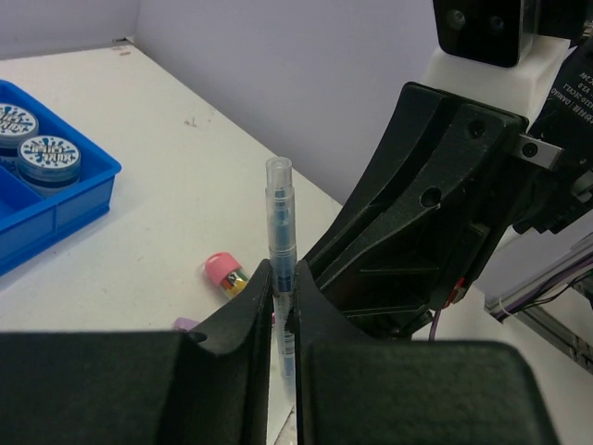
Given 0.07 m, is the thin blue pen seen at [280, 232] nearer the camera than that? No
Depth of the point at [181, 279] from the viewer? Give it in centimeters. Approximately 48.6 cm.
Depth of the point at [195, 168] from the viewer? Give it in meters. 0.642 m, roughly.
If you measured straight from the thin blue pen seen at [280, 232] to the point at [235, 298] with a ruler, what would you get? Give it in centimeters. I'd say 3.0 cm.
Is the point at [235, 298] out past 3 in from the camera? Yes
